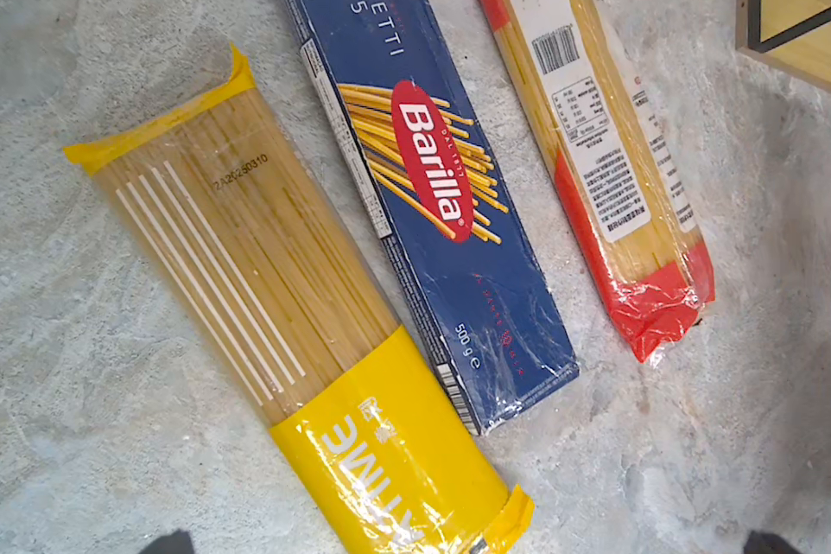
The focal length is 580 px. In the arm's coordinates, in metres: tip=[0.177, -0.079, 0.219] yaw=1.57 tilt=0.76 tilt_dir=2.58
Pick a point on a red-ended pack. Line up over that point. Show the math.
Red-ended pack: at (586, 98)
Going straight down, the gripper lands at: (285, 402)
Gap right in the image ≈ 0.176 m
Gap up in the image ≈ 0.163 m
Image right, in the arm's axes = (cos(yaw), sin(yaw)) = (cos(1.57), sin(1.57)) = (0.001, 1.000)
Image up, in the arm's axes = (-sin(yaw), cos(yaw)) = (-1.000, 0.001)
Move = gap right × image right + gap up × image up = 0.176 × (0.001, 1.000) + 0.163 × (-1.000, 0.001) = (-0.163, 0.176) m
New position = tip + move = (0.177, -0.079) + (-0.163, 0.176) = (0.014, 0.097) m
Length of the move = √((-0.163)² + 0.176²) = 0.240 m
Lined up to begin with (within 0.02 m)? 0.240 ≥ 0.02, so no
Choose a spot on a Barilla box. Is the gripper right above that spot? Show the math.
Barilla box: at (413, 142)
Going straight down, the gripper lands at: (285, 402)
Gap right in the image ≈ 0.057 m
Gap up in the image ≈ 0.119 m
Image right, in the arm's axes = (cos(yaw), sin(yaw)) = (cos(1.57), sin(1.57)) = (0.001, 1.000)
Image up, in the arm's axes = (-sin(yaw), cos(yaw)) = (-1.000, 0.001)
Move = gap right × image right + gap up × image up = 0.057 × (0.001, 1.000) + 0.119 × (-1.000, 0.001) = (-0.119, 0.057) m
New position = tip + move = (0.177, -0.079) + (-0.119, 0.057) = (0.058, -0.022) m
Length of the move = √((-0.119)² + 0.057²) = 0.132 m
Lined up (within 0.02 m)? 0.132 ≥ 0.02, so no
